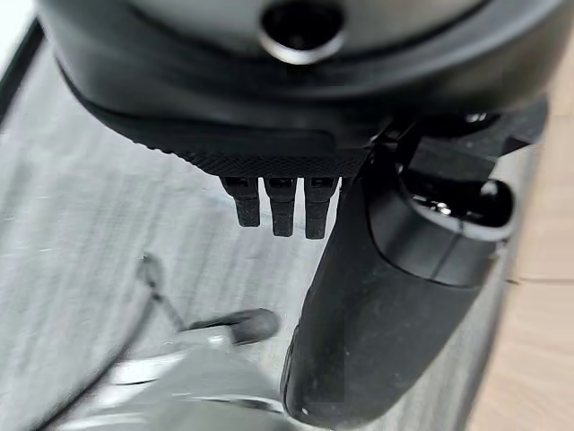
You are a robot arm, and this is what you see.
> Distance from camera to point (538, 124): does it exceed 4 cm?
Yes
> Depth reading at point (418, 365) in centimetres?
8.1
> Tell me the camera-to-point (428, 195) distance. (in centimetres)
6.3
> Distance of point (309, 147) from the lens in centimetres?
6.6
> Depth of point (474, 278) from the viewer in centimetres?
6.4
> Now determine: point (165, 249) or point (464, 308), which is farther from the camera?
point (165, 249)
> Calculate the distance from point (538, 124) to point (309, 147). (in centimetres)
5.2
